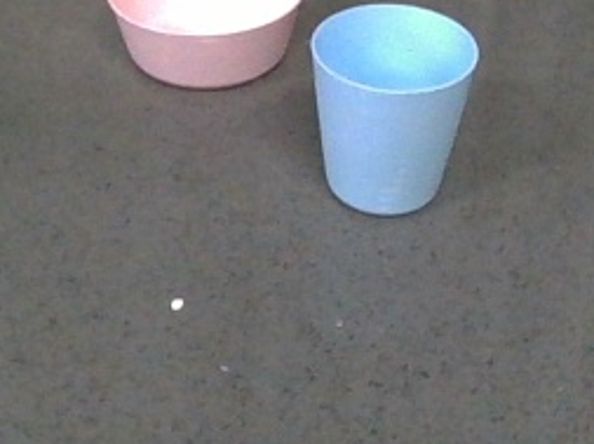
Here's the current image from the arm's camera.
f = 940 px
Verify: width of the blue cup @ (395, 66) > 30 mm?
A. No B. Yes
B

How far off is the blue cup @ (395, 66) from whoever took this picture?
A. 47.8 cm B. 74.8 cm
A

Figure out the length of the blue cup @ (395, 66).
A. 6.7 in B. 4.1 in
B

